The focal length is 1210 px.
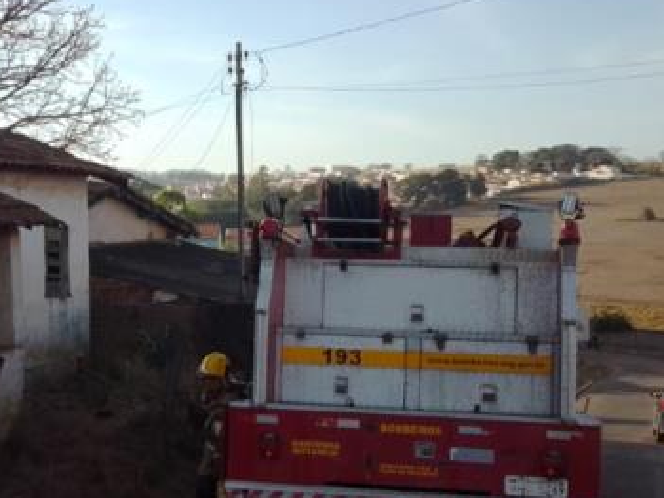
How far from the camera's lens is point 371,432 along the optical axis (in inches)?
364

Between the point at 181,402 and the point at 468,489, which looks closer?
the point at 468,489

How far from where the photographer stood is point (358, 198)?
10.4 meters

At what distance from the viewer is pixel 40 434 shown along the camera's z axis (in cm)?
1301

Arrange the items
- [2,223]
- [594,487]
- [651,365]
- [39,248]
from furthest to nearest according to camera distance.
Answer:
[651,365] → [39,248] → [2,223] → [594,487]

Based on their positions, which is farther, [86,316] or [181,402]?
[86,316]

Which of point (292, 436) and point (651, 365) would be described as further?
point (651, 365)

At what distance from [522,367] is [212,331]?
11798 mm

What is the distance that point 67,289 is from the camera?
64.1 feet

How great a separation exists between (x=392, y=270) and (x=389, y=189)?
0.93m

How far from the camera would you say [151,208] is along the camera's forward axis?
2997 cm

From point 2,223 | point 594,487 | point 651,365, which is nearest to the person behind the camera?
point 594,487

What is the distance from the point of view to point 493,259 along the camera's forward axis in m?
9.79

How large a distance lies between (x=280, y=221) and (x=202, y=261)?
18.0 meters

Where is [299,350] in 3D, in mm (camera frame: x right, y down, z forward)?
(-262, 817, 9708)

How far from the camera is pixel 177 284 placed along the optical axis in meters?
23.7

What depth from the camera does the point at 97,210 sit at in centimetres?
2825

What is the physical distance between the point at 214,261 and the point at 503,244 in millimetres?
17972

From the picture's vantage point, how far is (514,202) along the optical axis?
1063cm

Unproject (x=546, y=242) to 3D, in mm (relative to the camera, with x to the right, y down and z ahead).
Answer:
(1789, -52, 10349)

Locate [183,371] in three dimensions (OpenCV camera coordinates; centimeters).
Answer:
(-228, 189, 1849)

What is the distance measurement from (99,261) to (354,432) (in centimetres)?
1674

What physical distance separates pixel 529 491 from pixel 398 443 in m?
1.01
